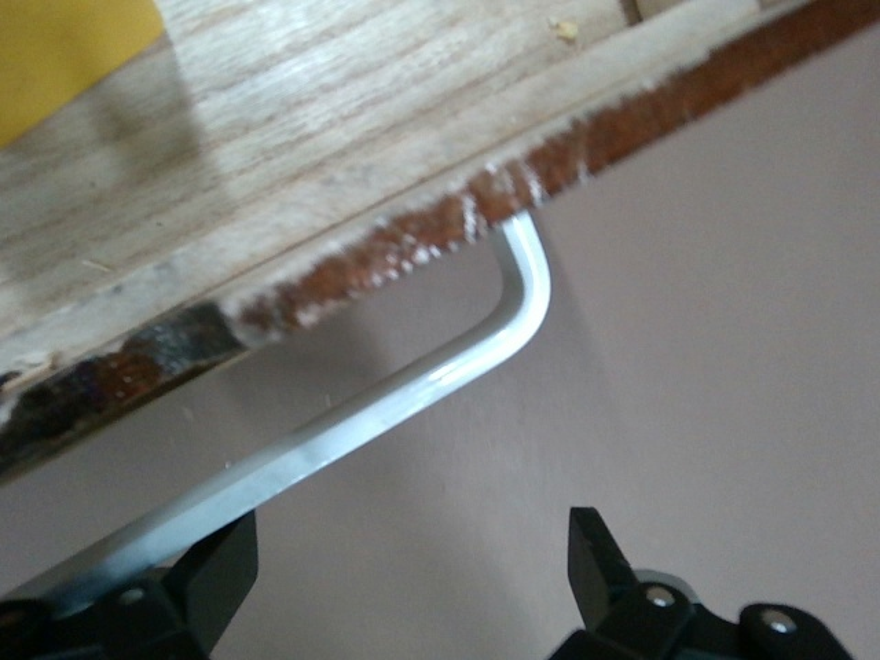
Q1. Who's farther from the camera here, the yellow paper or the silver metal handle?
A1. the yellow paper

